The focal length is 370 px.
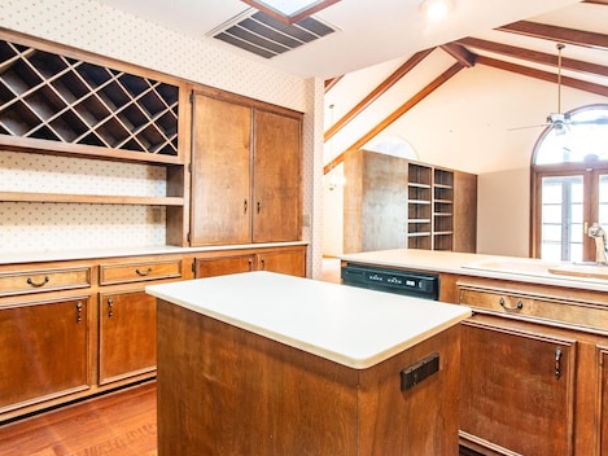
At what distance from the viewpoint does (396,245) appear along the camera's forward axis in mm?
5598

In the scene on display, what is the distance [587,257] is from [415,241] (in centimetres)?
286

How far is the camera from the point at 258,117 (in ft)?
11.7

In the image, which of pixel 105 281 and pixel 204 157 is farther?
pixel 204 157

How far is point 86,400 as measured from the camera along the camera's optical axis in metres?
2.66

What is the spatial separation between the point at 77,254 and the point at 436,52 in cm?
658

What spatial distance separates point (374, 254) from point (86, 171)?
2.25 m

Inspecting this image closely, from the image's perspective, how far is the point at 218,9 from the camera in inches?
104

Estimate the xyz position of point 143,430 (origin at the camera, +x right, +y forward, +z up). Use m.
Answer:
(-0.90, 2.31, -1.16)

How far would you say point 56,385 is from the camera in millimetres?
2523

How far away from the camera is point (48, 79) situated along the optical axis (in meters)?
2.60

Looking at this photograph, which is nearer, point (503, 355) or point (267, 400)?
point (267, 400)

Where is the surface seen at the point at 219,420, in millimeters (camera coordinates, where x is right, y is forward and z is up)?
(-274, 1328, -646)

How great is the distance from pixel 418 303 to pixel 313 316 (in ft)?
1.30

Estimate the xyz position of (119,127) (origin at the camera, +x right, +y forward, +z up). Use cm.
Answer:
(-138, 299, 77)

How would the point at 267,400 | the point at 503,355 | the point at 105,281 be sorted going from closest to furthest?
the point at 267,400
the point at 503,355
the point at 105,281

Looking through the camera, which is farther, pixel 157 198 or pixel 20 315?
pixel 157 198

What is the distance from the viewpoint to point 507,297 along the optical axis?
173cm

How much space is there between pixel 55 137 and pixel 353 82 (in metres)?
5.47

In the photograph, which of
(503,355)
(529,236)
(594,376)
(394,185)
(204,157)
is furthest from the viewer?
(529,236)

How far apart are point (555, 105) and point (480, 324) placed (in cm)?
634

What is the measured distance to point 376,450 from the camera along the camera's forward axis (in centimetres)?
92

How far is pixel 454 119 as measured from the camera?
7707mm
